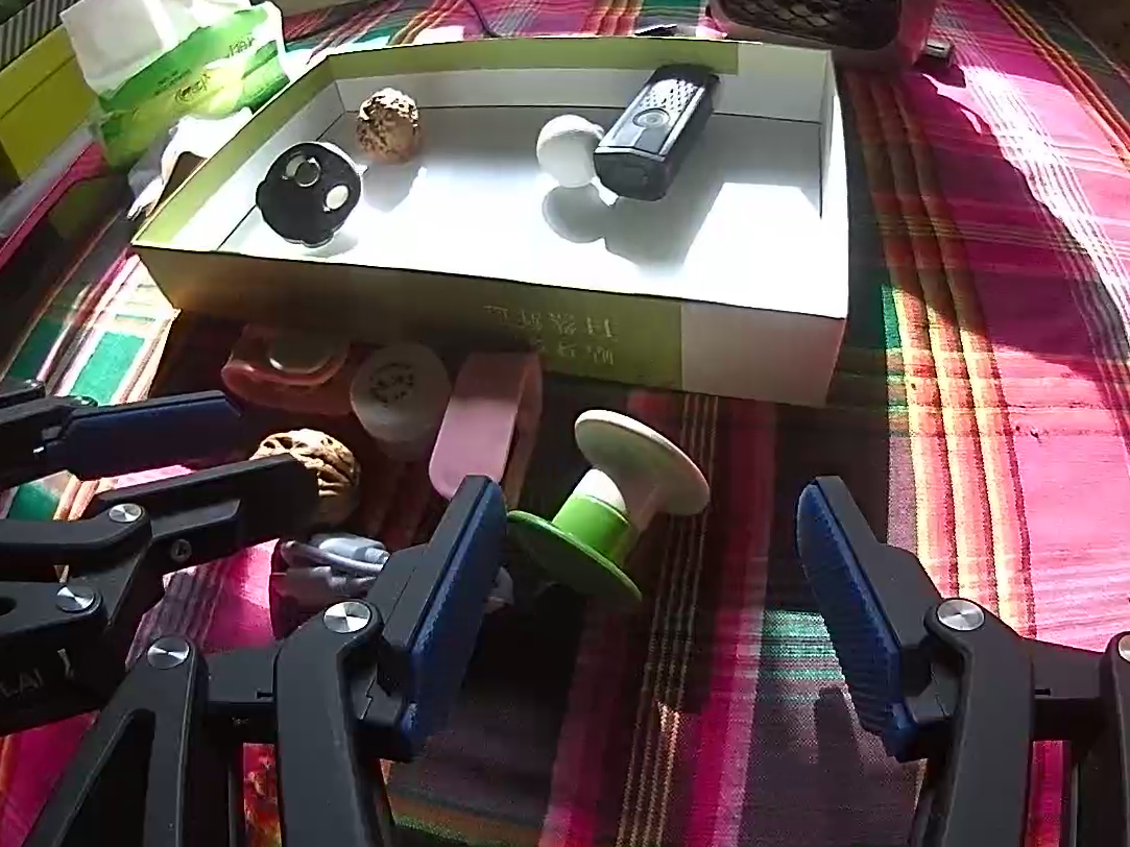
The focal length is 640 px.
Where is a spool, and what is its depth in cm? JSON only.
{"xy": [636, 478], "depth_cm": 12.6}
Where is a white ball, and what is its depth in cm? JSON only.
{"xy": [567, 144], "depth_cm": 21.8}
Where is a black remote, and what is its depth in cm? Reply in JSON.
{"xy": [636, 163], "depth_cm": 21.0}
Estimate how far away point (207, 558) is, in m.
0.099
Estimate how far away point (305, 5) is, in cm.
44.8
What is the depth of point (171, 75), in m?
0.300
